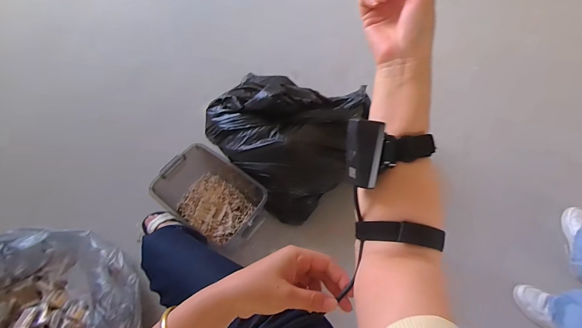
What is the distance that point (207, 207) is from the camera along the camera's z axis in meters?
1.22

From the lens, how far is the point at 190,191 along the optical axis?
1257 millimetres

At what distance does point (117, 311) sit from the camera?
995 millimetres

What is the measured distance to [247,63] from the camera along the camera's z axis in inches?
54.69

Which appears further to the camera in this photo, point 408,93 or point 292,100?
point 292,100

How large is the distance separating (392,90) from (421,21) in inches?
3.05

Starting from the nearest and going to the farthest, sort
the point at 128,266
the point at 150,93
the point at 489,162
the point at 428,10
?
the point at 428,10, the point at 150,93, the point at 128,266, the point at 489,162

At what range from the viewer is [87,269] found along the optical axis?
3.470 ft

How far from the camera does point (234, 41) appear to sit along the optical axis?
1.30 meters

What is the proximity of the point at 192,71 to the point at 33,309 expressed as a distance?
951mm

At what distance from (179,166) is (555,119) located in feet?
5.60

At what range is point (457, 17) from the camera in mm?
2093

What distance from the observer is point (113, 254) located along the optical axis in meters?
1.11

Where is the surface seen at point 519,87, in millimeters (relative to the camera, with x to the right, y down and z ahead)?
(1139, -380, 1577)

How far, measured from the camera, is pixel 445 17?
207.7 centimetres

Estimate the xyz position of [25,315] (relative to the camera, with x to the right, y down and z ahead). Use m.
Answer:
(-0.854, 0.487, 1.022)

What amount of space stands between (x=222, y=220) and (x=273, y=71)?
76.3 cm

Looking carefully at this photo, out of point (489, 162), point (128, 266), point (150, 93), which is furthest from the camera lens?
point (489, 162)

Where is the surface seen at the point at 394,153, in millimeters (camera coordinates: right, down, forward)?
(108, -11, 329)

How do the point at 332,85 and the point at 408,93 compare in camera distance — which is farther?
the point at 332,85

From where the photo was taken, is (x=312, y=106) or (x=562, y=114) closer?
(x=312, y=106)

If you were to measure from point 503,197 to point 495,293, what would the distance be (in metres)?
0.49

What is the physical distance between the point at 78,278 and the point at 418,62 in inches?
47.21
